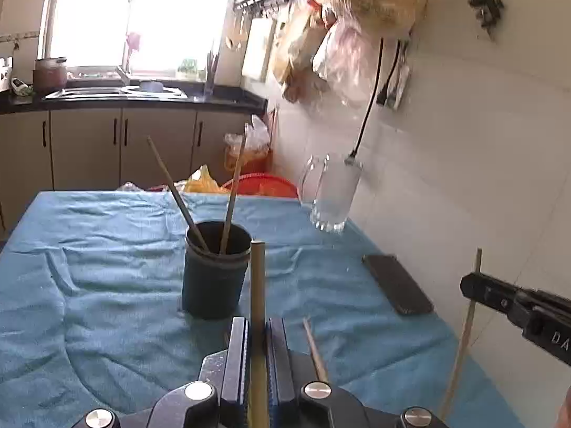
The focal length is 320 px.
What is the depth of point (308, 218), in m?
0.71
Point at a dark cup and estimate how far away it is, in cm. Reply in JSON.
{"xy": [212, 285], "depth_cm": 36.8}
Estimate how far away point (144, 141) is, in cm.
145.4
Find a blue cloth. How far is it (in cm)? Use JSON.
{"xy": [78, 323], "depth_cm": 33.5}
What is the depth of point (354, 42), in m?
0.74
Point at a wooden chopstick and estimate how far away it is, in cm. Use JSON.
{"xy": [180, 202], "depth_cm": 36.3}
